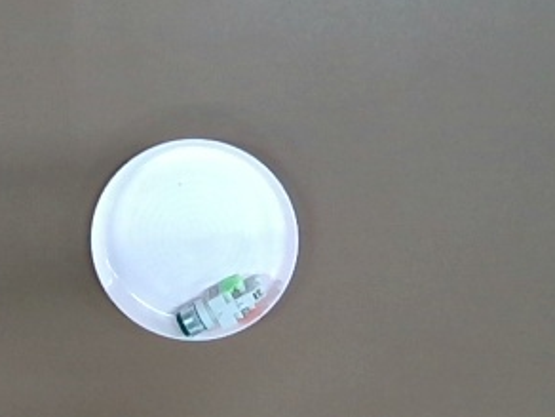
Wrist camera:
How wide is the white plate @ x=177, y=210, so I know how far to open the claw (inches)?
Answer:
approximately 7.2in
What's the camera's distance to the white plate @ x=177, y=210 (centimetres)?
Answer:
approximately 66.5cm
